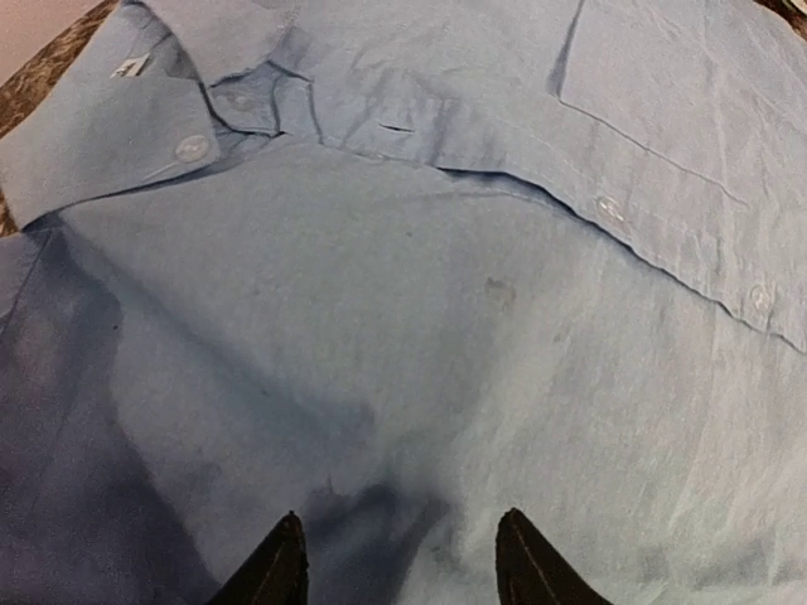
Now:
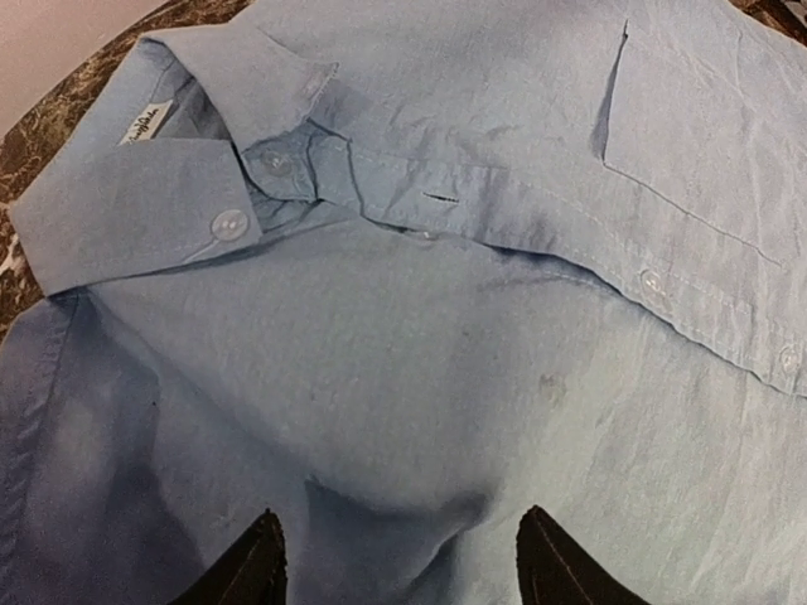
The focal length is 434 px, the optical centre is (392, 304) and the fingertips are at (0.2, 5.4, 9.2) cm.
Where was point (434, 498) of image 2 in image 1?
[375, 393]
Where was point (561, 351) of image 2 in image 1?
[510, 257]
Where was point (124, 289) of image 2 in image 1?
[91, 208]
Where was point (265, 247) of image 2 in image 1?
[225, 169]
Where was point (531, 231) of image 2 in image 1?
[482, 152]
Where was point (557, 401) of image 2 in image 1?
[507, 305]
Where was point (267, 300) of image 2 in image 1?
[221, 208]
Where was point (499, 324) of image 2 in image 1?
[445, 228]
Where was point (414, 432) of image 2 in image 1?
[355, 326]
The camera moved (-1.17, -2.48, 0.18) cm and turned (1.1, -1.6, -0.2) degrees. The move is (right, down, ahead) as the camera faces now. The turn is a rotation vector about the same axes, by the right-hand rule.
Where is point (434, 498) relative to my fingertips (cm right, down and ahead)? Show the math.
In image 1: (375, 393)
Lens distortion: too large to triangulate
Depth ≈ 10.3 cm
Right of the camera ≈ 1.1 cm
Down from the camera ≈ 5.0 cm
From the fingertips = (right, down, depth) - fingertips = (1.1, 5.0, 10.3) - (0.2, 5.4, 9.2) = (0.9, -0.4, 1.1) cm
Between the fingers? maybe
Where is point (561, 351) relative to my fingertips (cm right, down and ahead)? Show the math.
In image 1: (510, 257)
Lens distortion: small
With the camera's turn undone = (510, 257) rotated by (-1.1, 1.6, 0.2) degrees = (523, 266)
Disparity in y = 266 - 351 = -85 px
Pixels from centre = 266 - 304 = -38 px
Depth = (focal length × move down - pixels from centre × move ahead) / disparity = (434 × (-2.48) - (-38) × 0.18) / (-85) = (-1076.32 - (-6.84)) / (-85) = -1069.48 / (-85) = 12.6 cm
Right of the camera ≈ 5.2 cm
Down from the camera ≈ 1.4 cm
From the fingertips = (right, down, depth) - fingertips = (5.2, 1.4, 12.6) - (0.2, 5.4, 9.2) = (5.0, -4.0, 3.4) cm
Between the fingers? no
